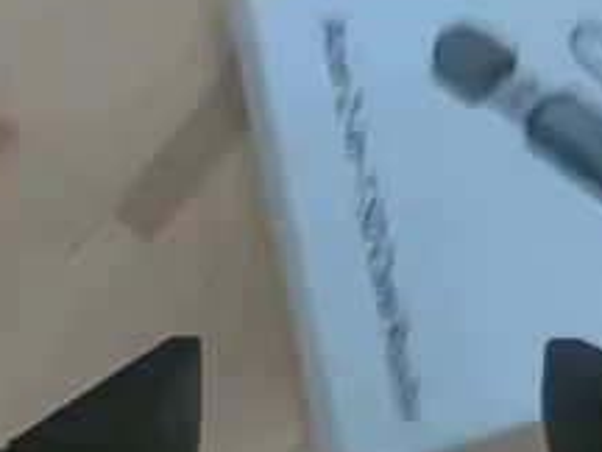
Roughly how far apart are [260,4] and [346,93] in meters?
0.020

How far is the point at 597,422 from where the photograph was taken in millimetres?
92

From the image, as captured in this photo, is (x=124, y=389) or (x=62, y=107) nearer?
(x=124, y=389)

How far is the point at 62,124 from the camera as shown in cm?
15.2

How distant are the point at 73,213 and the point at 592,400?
0.094m

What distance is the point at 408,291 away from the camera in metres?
0.151

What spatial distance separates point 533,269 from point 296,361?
4.5 cm

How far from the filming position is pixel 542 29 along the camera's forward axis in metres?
0.155

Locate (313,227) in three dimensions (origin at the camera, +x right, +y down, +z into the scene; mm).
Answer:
(2, 0, 147)

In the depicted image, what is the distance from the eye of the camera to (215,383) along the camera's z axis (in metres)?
0.161

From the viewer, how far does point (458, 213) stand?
15.3 cm

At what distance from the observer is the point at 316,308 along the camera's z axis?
0.148 m

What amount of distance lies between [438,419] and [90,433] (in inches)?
3.49

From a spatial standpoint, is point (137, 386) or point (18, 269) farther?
point (18, 269)

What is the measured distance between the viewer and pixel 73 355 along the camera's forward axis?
6.08 inches

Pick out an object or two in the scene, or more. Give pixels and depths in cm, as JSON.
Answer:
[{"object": "white box", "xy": [567, 166], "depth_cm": 15.8}]

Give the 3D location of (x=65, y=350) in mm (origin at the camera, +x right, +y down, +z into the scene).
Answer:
(-40, 21, 154)
